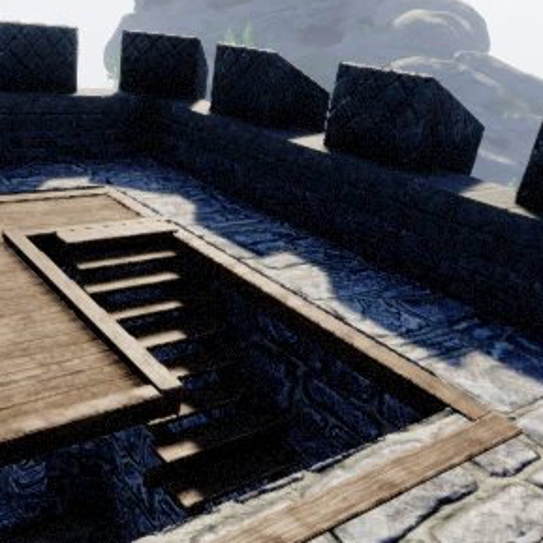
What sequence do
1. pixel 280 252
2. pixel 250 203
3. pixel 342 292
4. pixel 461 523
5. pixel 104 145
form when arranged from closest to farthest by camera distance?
pixel 461 523 < pixel 342 292 < pixel 280 252 < pixel 250 203 < pixel 104 145

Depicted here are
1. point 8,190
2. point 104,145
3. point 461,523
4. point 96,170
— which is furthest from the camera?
point 104,145

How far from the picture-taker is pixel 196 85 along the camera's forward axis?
1055cm

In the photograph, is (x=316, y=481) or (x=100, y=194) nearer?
(x=316, y=481)

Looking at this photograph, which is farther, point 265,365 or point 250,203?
point 250,203

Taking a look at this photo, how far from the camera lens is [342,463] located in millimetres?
3720

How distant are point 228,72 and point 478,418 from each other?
21.3 ft

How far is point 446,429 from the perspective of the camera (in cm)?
427

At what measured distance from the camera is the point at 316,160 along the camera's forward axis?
765 centimetres

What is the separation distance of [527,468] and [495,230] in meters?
2.67

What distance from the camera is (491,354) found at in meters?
5.47

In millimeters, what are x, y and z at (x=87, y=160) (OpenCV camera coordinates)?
(-3108, -1859, 9864)

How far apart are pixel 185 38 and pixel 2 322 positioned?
713cm

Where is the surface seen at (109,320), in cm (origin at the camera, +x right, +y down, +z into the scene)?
(-132, 39, 471)

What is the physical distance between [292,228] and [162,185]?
7.64ft

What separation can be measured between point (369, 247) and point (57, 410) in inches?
178

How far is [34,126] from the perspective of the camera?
910 cm

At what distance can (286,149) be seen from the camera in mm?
8017

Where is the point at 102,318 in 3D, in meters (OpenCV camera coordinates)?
(-1.38, 0.38, 4.72)

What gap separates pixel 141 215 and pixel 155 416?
4.01 metres

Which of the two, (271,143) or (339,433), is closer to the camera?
(339,433)

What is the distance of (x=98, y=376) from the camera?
4.10 m

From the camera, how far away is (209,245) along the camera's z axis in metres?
6.84
